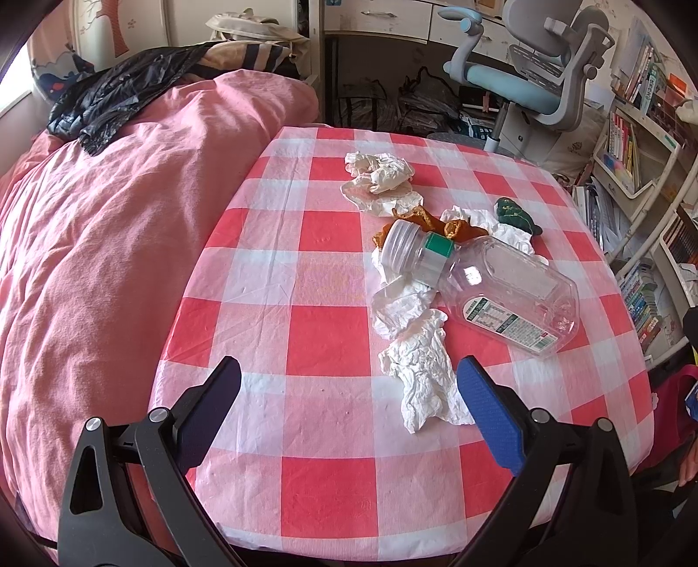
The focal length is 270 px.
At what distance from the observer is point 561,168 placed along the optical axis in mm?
683

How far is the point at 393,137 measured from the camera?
1.190ft

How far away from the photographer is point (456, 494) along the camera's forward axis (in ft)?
0.39

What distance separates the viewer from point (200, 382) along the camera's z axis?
15.4 cm

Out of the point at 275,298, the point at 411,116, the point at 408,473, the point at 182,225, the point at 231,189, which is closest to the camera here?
the point at 408,473

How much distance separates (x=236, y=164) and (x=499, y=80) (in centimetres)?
68.7

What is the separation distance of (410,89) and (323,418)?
1.55 m

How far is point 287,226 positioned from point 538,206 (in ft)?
1.09

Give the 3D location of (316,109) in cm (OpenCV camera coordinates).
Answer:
(-6.8, -38.7, 50.6)

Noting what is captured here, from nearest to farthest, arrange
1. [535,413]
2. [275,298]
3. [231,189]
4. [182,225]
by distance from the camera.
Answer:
1. [535,413]
2. [275,298]
3. [182,225]
4. [231,189]

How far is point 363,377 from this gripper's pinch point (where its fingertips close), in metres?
0.05

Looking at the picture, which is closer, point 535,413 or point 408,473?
point 535,413

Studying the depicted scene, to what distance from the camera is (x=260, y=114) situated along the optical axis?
0.36 meters

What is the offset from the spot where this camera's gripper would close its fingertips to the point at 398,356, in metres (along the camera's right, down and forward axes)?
(0.034, 0.013, 0.039)

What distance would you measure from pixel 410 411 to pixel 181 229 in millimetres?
247

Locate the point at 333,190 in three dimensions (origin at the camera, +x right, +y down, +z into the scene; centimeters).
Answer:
(-1.4, -10.0, 27.8)

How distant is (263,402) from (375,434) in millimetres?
72

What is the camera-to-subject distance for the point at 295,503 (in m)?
0.12

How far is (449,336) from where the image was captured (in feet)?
0.61

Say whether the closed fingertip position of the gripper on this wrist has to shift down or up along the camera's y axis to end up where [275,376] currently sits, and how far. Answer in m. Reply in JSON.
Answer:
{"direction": "down", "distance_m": 0.025}

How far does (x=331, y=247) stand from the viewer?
9.08 inches

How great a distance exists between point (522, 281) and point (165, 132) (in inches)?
18.06

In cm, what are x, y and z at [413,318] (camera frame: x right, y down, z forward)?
(4.6, 2.4, 18.0)

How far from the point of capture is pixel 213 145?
272 millimetres

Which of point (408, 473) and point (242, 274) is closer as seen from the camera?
point (408, 473)

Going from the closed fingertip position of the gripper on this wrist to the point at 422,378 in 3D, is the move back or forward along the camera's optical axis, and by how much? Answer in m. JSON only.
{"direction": "forward", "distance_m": 0.030}

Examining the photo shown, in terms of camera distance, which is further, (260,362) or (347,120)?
(347,120)
